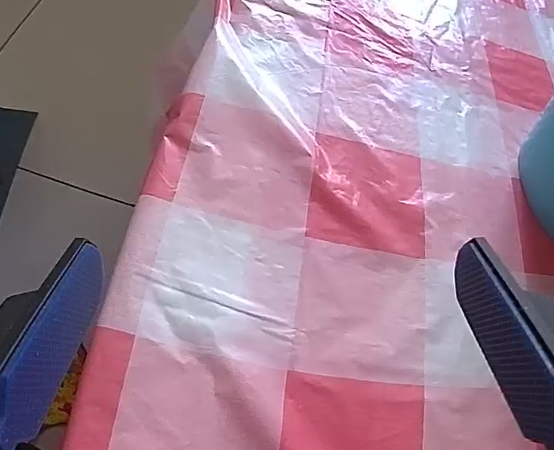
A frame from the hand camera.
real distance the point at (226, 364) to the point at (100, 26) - 0.823 metres.
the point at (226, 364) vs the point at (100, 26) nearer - The point at (226, 364).
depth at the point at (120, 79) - 0.782 metres.
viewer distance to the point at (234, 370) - 0.178 metres.
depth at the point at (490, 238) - 0.231 metres.
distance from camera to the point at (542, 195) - 0.235 metres.
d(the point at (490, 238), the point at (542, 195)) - 0.039 metres.
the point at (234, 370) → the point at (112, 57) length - 0.755 metres.
